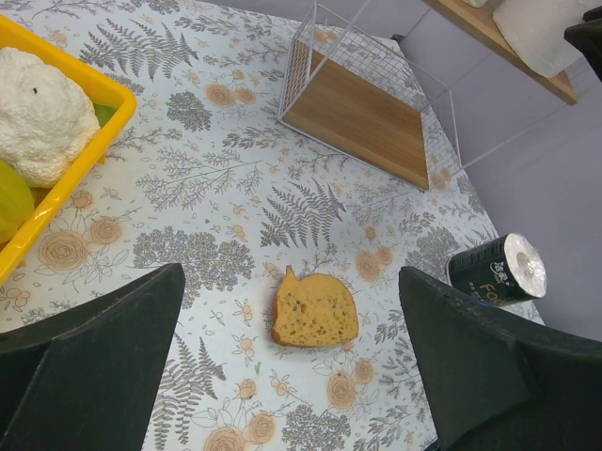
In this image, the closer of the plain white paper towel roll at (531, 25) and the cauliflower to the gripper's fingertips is the cauliflower.
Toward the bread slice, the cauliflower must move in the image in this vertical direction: down.
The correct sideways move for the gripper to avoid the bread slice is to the left.
